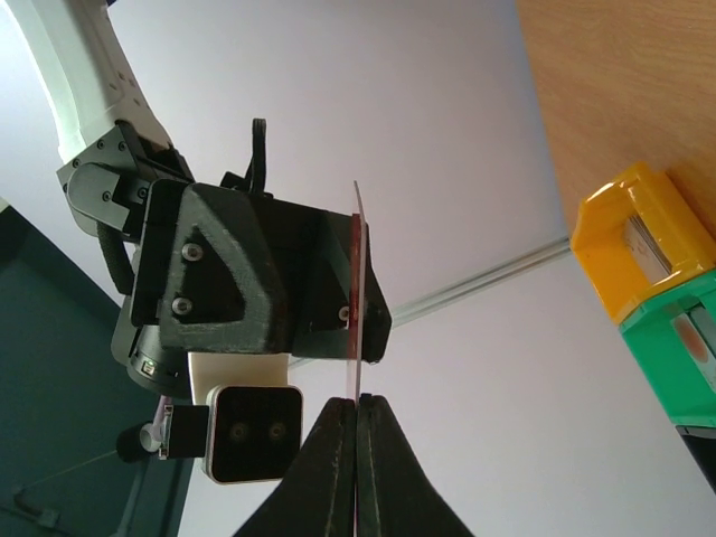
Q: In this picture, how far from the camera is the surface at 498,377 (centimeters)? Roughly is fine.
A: 79 cm.
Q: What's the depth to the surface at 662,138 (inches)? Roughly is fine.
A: 16 in.
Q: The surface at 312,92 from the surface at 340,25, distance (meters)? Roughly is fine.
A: 0.11 m.
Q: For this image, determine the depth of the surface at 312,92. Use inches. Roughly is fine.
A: 28 in.
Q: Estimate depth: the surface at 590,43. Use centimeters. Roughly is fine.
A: 46 cm.
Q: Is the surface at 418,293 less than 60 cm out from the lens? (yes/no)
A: No.
